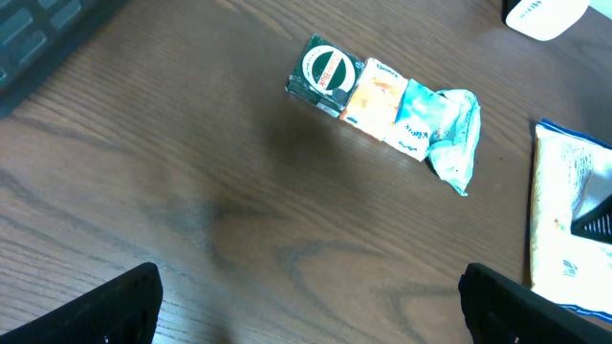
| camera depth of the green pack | 30.4 cm. |
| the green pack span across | 6.0 cm. |
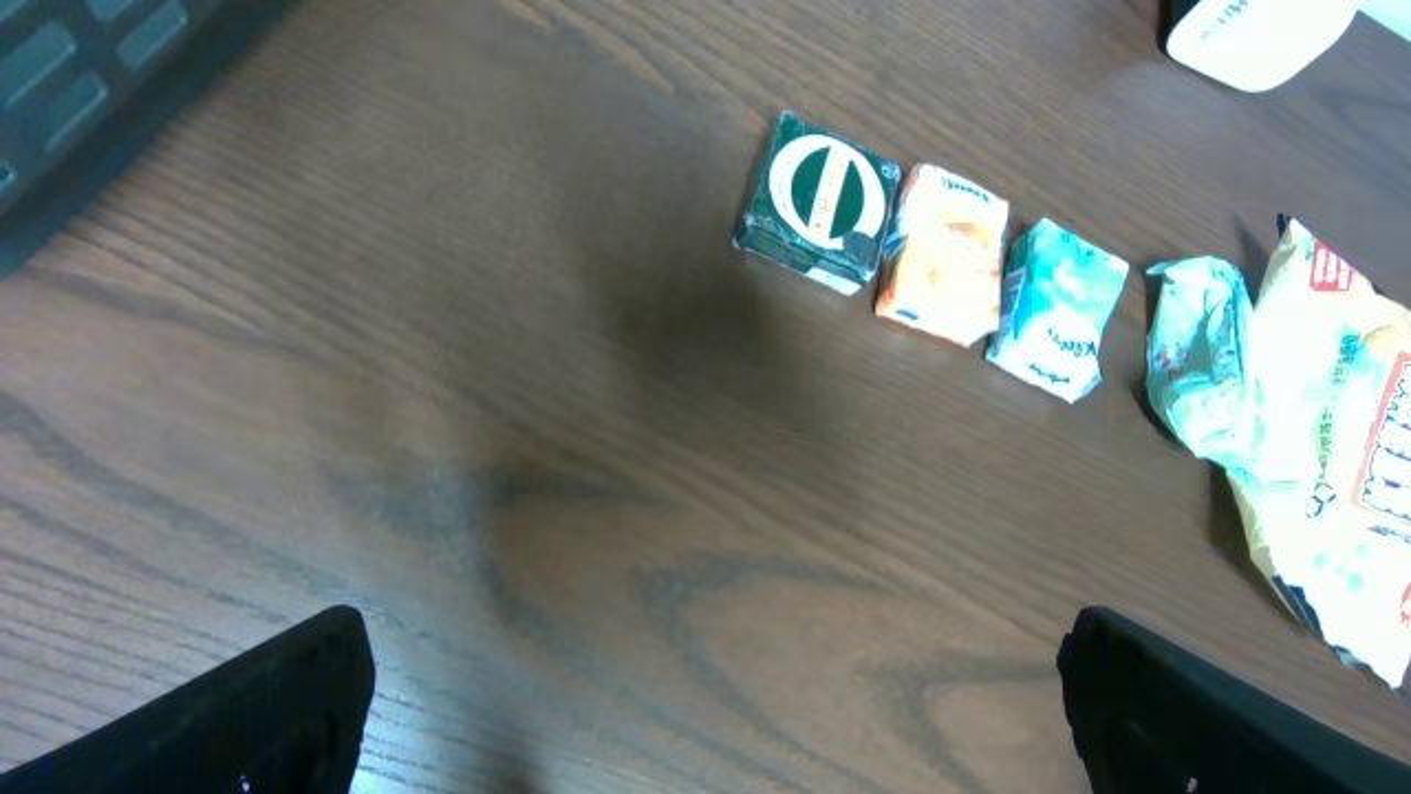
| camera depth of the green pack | 31.4 cm. |
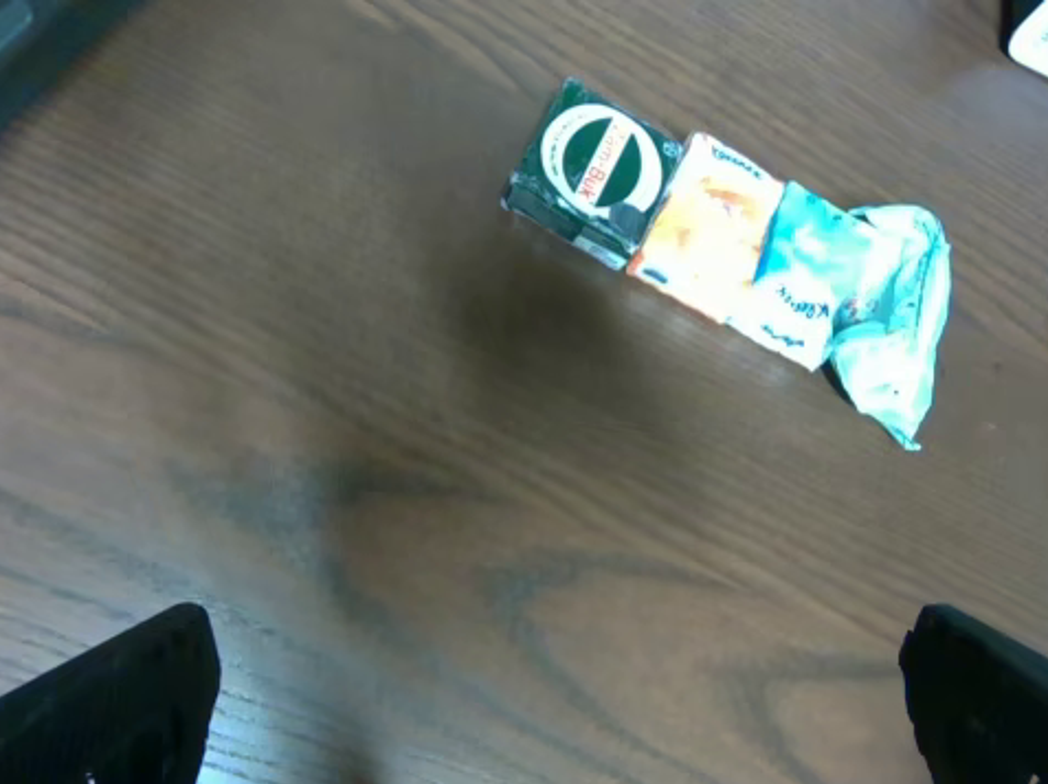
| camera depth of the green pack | 30.4 cm. |
